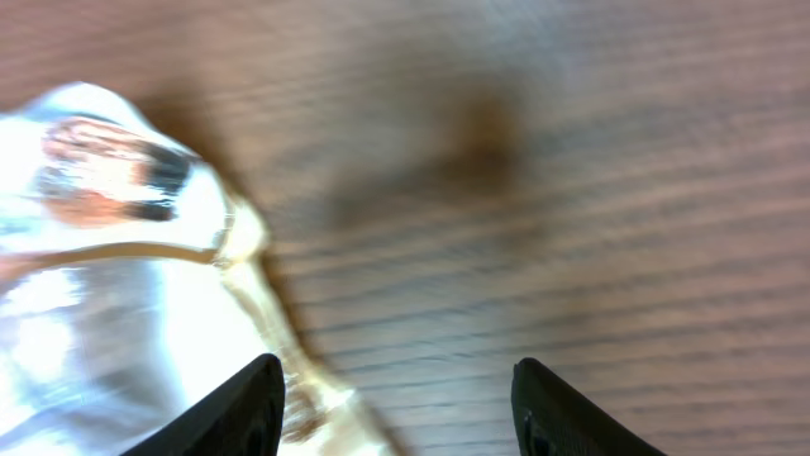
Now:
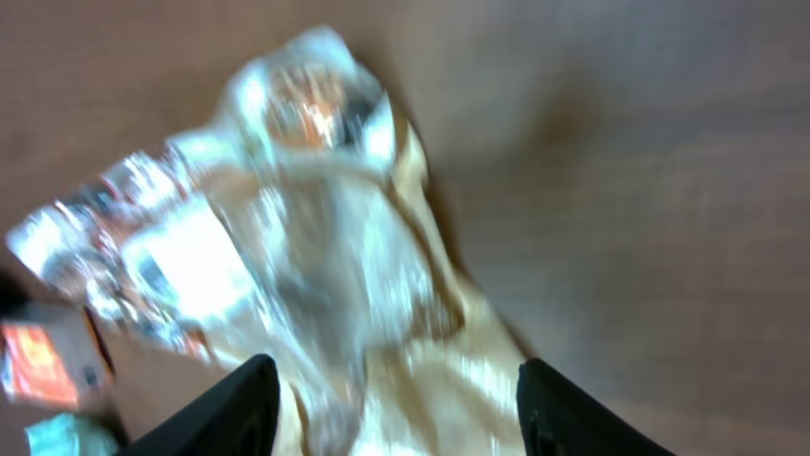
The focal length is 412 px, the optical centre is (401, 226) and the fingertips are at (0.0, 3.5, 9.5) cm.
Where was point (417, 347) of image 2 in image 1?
out of view
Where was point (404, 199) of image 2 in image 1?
[232, 278]
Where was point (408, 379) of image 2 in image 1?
out of view
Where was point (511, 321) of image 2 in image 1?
[387, 415]
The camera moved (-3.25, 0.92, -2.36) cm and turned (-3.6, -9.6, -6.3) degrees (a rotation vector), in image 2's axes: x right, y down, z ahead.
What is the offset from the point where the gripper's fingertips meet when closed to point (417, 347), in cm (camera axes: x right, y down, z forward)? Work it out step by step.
Match in image 1: out of view, so can't triangulate
Estimated depth ≈ 17.2 cm
Right of the camera = (x - centre x) × depth / focal length = (417 - 401) × 17.2 / 412 = 0.7 cm
Down from the camera = (y - centre y) × depth / focal length = (347 - 226) × 17.2 / 412 = 5.1 cm
Offset = (right, down, depth) - fingertips = (0.7, 5.1, 17.2) - (0.0, 3.5, 9.5) = (0.7, 1.6, 7.7) cm
If I closed now, would that point be between the fingertips? no
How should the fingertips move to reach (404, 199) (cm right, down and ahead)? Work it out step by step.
Match in image 1: (232, 278)
Lens distortion: small
With the camera's turn undone = (232, 278) rotated by (3.6, 9.6, 6.3) degrees = (306, 236)
Shift in x = 306 - 404 = -98 px
Pixels from centre = 306 - 401 = -95 px
Depth = (focal length × move right - pixels from centre × move ahead) / shift = (412 × (-3.25) - (-95) × (-2.36)) / (-98) = (-1339 - 224.2) / (-98) = -1563.2 / (-98) = 16.0 cm
Right of the camera = (x - centre x) × depth / focal length = (404 - 401) × 16.0 / 412 = 0.1 cm
Down from the camera = (y - centre y) × depth / focal length = (199 - 226) × 16.0 / 412 = -1.0 cm
Offset = (right, down, depth) - fingertips = (0.1, -1.0, 16.0) - (0.0, 3.5, 9.5) = (0.1, -4.5, 6.5) cm
If I closed now, would that point be between the fingertips? no
